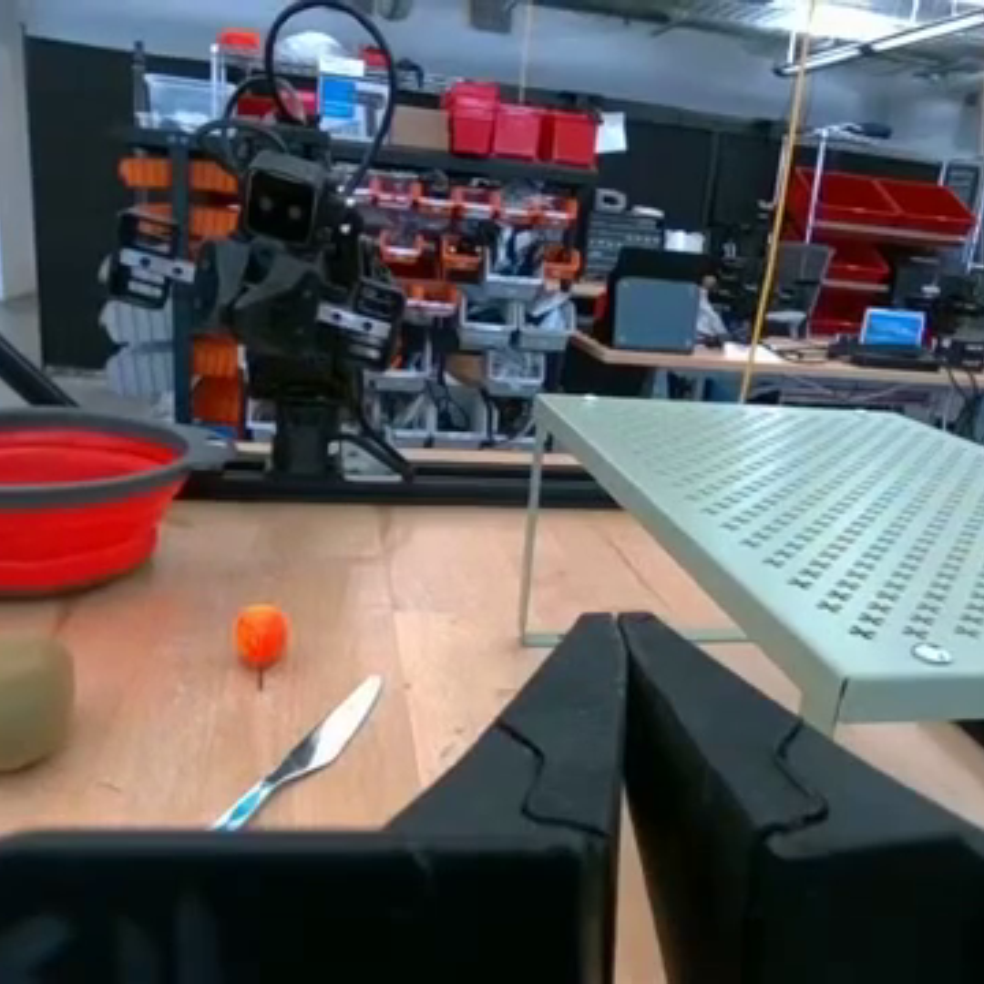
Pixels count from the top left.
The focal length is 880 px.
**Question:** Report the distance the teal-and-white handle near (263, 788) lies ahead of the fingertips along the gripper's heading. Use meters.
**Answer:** 0.212 meters

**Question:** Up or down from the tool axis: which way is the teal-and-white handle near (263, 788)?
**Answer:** down

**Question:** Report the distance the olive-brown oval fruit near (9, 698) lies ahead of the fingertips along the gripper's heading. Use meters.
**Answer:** 0.214 meters

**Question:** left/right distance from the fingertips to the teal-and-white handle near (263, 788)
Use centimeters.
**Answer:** 12.4 centimeters to the left

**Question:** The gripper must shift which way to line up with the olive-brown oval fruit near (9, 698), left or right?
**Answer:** left

